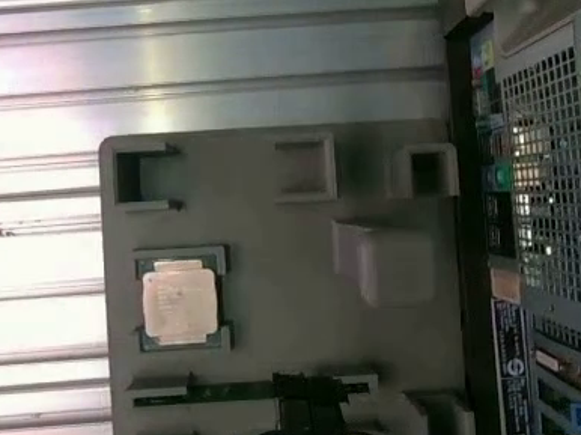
* **farther from camera (the cpu at x=179, y=303 vs the spot at pixel x=523, y=127):** The cpu at x=179, y=303.
* **the spot at pixel x=89, y=228 distance to camera:** 36.5cm.
* **range to the spot at pixel x=447, y=390:** 37.5cm.
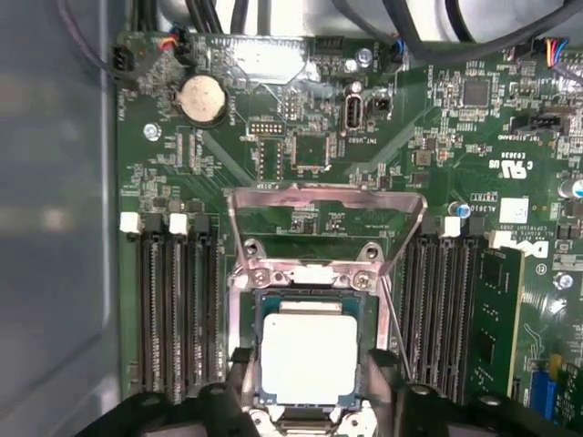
* **the cpu at x=309, y=358 distance to camera:** 16.8cm.
* **range to the green motherboard at x=310, y=147:** 16.7cm.
